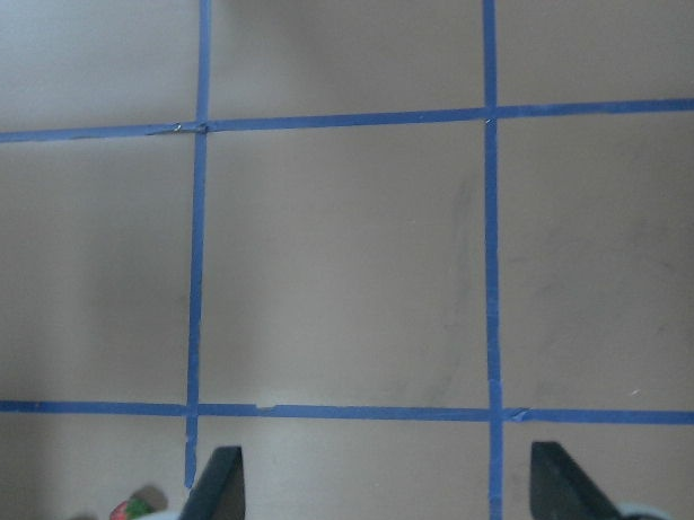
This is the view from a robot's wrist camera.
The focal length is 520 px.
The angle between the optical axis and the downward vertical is 8 deg.
